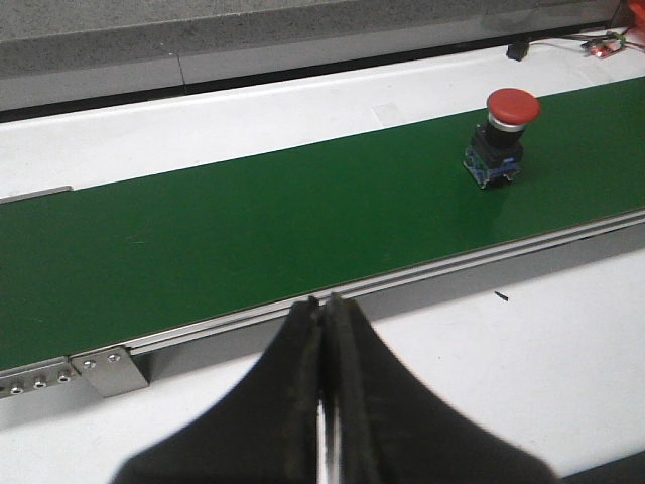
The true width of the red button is 35 mm.
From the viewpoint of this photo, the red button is 351 mm away.
